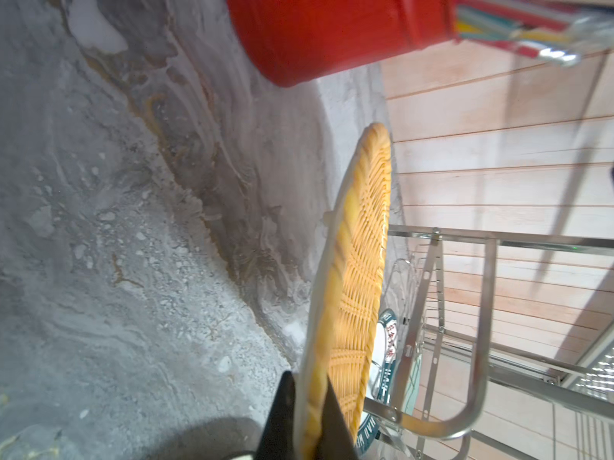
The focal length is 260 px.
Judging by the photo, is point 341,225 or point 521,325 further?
point 521,325

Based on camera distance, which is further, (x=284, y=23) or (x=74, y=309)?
(x=284, y=23)

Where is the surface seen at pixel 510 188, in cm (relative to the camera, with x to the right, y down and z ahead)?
(33.8, -6.4, 43.5)

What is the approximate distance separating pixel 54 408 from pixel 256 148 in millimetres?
161

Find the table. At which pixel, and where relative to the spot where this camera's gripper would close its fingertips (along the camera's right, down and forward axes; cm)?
(82,239), offset (-9.2, -5.0, 1.4)

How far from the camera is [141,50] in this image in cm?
12.0

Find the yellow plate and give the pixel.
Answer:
(357, 279)

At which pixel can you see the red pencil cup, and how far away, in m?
(325, 35), 0.144 m

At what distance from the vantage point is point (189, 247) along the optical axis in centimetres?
14.7

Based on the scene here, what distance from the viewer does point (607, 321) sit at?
0.549m

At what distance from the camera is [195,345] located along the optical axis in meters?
0.154

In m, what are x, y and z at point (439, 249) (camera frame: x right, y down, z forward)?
(0.190, 0.027, 0.373)

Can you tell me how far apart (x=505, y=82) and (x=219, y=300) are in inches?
16.52

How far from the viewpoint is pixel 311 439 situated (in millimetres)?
61

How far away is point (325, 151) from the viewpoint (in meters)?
0.258

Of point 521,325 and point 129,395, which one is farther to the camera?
point 521,325

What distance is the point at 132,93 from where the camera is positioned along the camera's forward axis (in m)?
0.118

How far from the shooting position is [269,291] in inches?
8.11

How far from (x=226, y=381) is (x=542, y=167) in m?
0.498

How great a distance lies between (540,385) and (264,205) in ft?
0.914
